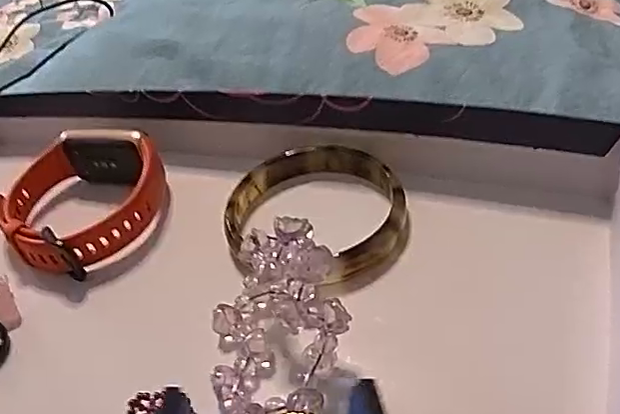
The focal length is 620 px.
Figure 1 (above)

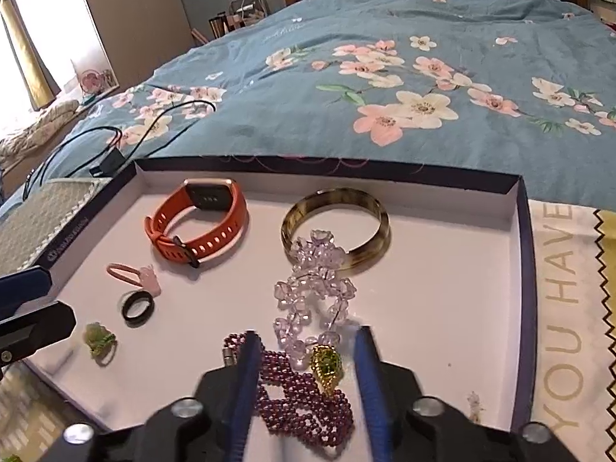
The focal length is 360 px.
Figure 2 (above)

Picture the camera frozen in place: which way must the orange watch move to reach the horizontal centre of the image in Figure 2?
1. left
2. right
2.
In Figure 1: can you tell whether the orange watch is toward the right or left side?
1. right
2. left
2.
